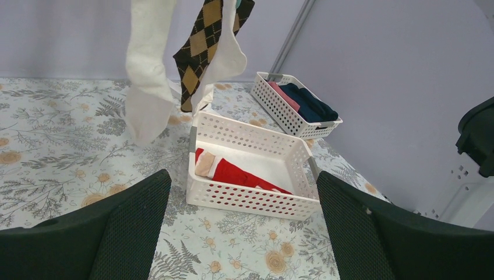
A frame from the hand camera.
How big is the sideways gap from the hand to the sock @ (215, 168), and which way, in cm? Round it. 7 to the left
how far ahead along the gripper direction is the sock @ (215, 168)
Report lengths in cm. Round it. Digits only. 23
